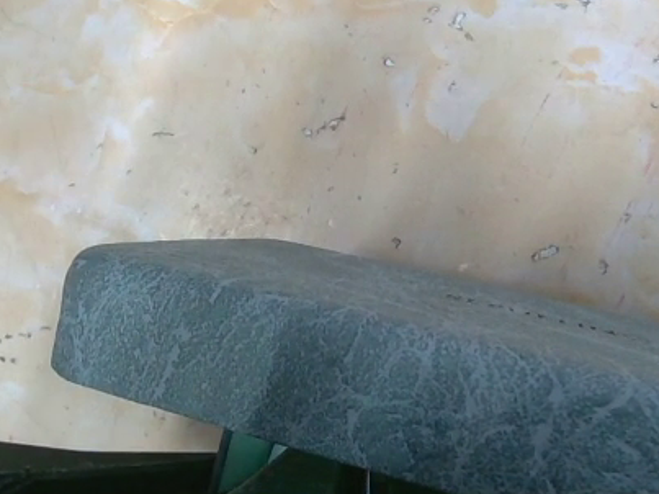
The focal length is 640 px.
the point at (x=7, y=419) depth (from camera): 7.4 inches
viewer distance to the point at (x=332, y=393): 2.9 inches
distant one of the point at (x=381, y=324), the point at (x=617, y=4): the point at (x=617, y=4)
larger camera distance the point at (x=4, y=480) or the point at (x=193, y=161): the point at (x=193, y=161)
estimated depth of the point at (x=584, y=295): 5.5 inches
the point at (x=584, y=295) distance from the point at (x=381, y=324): 3.4 inches
